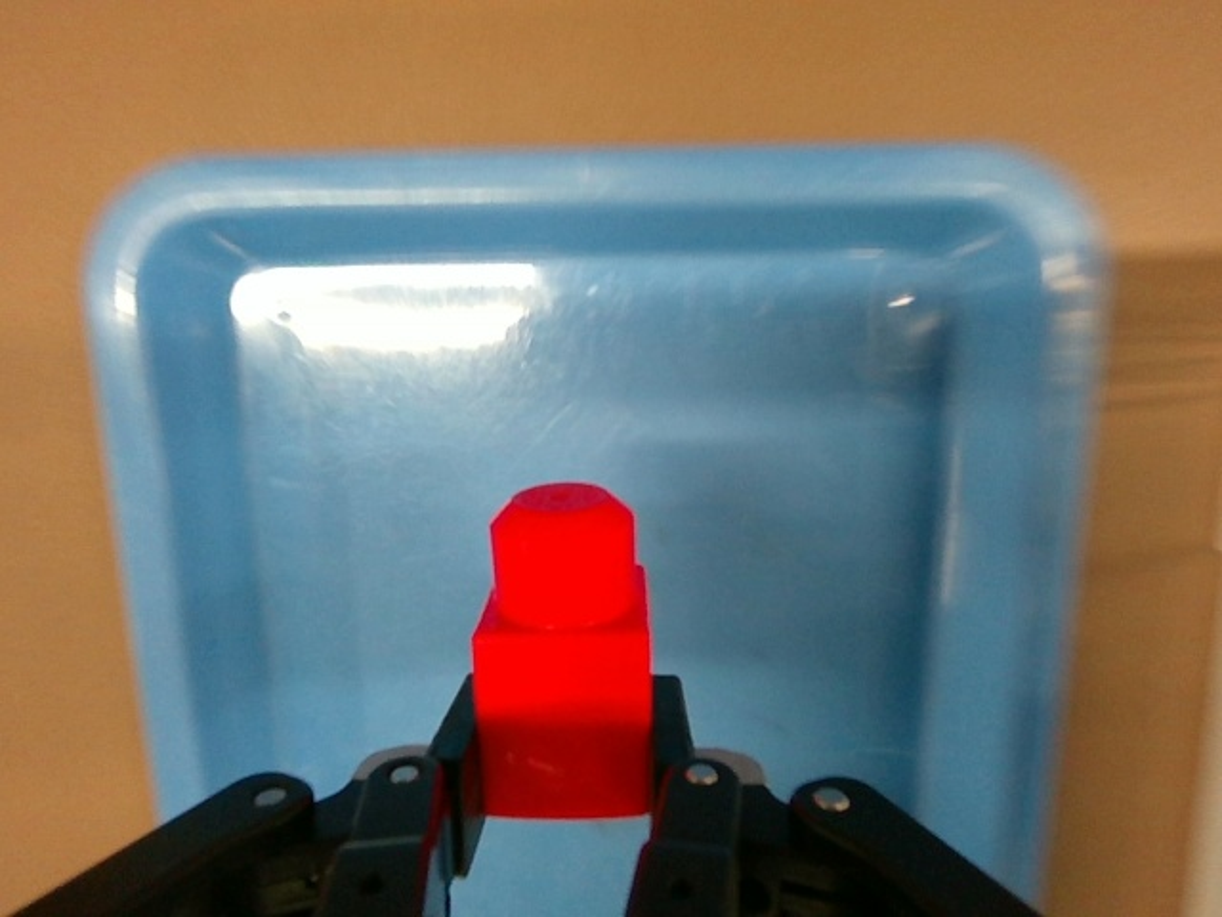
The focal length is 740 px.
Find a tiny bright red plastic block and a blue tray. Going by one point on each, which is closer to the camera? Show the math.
Tiny bright red plastic block: pixel (562, 635), depth ≈ 12.7 cm
Blue tray: pixel (816, 354), depth ≈ 22.4 cm
Compare the depths: 12.7 < 22.4
Closer to the camera: tiny bright red plastic block
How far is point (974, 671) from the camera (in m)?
0.227
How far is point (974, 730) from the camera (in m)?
0.229
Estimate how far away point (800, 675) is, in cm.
24.5
